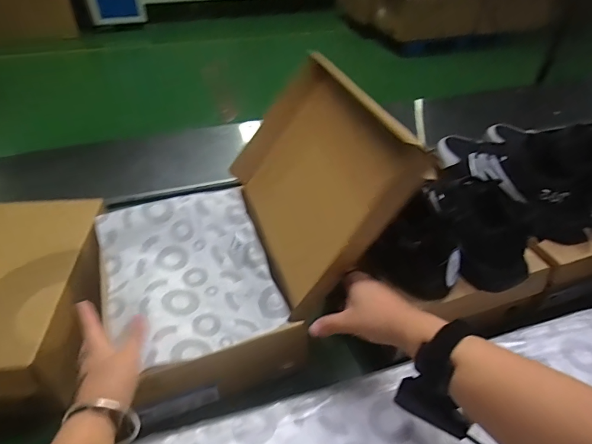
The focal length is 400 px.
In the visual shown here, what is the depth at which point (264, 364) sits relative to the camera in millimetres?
520

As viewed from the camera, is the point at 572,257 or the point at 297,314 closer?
the point at 297,314

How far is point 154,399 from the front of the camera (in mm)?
483

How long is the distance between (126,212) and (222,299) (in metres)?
0.20

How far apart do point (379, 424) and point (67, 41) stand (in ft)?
8.67

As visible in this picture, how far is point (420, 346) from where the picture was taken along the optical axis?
0.37 m

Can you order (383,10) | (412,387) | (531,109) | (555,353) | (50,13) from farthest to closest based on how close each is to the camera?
(383,10) → (50,13) → (531,109) → (555,353) → (412,387)

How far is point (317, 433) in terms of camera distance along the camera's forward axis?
0.42 m

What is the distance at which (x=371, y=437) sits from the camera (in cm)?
41.8

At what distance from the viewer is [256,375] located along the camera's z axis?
52.2 centimetres

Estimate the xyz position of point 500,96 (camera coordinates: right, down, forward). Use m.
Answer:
(0.636, -0.391, 1.255)

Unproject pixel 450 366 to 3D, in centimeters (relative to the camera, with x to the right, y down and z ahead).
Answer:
(13.3, 12.4, 34.7)

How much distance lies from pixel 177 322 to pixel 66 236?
0.722ft

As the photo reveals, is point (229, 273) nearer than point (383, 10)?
Yes

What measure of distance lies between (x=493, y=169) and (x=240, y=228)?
0.40m

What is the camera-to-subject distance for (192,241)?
0.61 metres

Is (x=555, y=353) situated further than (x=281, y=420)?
Yes

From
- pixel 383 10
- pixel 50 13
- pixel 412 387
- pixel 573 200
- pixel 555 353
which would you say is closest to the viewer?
pixel 412 387

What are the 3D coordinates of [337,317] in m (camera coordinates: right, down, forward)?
(0.043, 0.099, 0.419)

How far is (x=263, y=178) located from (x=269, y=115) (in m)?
0.10

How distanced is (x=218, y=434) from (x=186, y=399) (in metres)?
0.09

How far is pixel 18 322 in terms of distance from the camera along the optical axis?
1.553 feet

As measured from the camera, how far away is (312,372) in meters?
0.54
